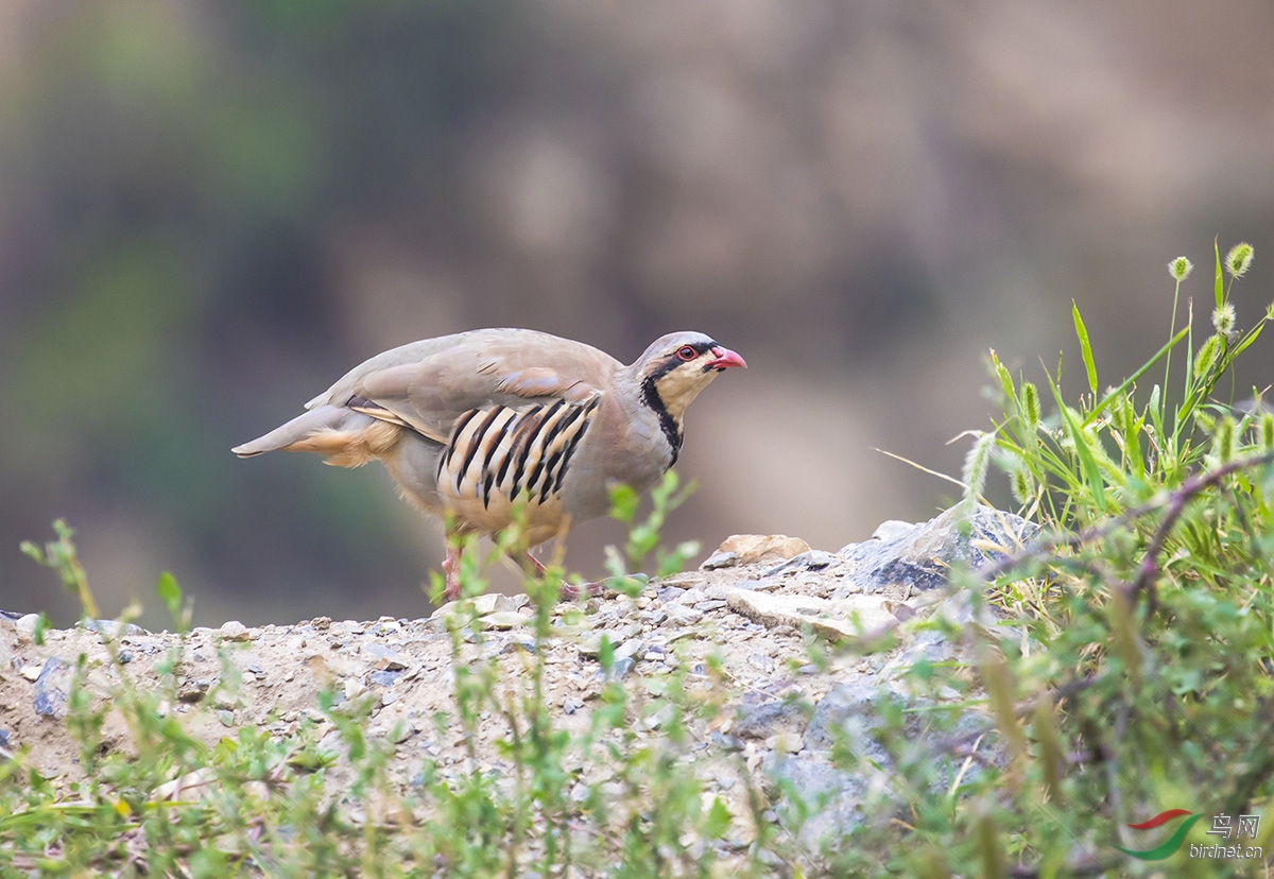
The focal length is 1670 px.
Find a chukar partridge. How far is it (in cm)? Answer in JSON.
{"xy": [508, 425], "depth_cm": 106.1}
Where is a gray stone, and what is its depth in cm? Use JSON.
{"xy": [932, 549], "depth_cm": 89.0}
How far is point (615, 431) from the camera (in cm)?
107.6
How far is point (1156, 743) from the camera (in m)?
0.633
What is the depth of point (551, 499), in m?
1.065
